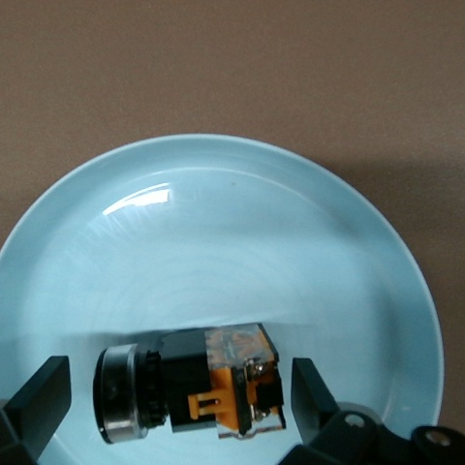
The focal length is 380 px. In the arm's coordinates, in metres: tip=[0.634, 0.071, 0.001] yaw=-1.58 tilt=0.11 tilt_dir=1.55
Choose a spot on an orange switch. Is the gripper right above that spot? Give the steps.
Orange switch: pixel (191, 393)
Where the gripper would land: (181, 378)
Error right in the picture ≈ 0.009 m
Error up in the picture ≈ 0.010 m (measured in the arm's xy plane; from this camera angle, the point appears below the landing spot)
Picture right, in the arm's axes = (cos(yaw), sin(yaw)) = (cos(-1.58), sin(-1.58)) = (-0.009, -1.000)
Picture up, in the arm's axes = (-sin(yaw), cos(yaw)) = (1.000, -0.009)
Move = error right · picture right + error up · picture up = 0.009 · (-0.009, -1.000) + 0.010 · (1.000, -0.009) = (0.010, -0.009) m
Target = tip + move = (0.634, 0.071) + (0.010, -0.009) = (0.644, 0.062) m
Distance to move = √(0.010² + (-0.009)²) = 0.013 m
Lined up (within 0.02 m)? 0.013 < 0.02, so yes
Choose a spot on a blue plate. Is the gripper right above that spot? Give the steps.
Blue plate: pixel (183, 232)
Where the gripper would land: (181, 378)
Error right in the picture ≈ 0.003 m
Error up in the picture ≈ 0.064 m
Picture right, in the arm's axes = (cos(yaw), sin(yaw)) = (cos(-1.58), sin(-1.58)) = (-0.009, -1.000)
Picture up, in the arm's axes = (-sin(yaw), cos(yaw)) = (1.000, -0.009)
Move = error right · picture right + error up · picture up = 0.003 · (-0.009, -1.000) + 0.064 · (1.000, -0.009) = (0.064, -0.004) m
Target = tip + move = (0.634, 0.071) + (0.064, -0.004) = (0.698, 0.067) m
Distance to move = √(0.064² + (-0.004)²) = 0.064 m
Lined up (within 0.02 m)? 0.064 ≥ 0.02, so no
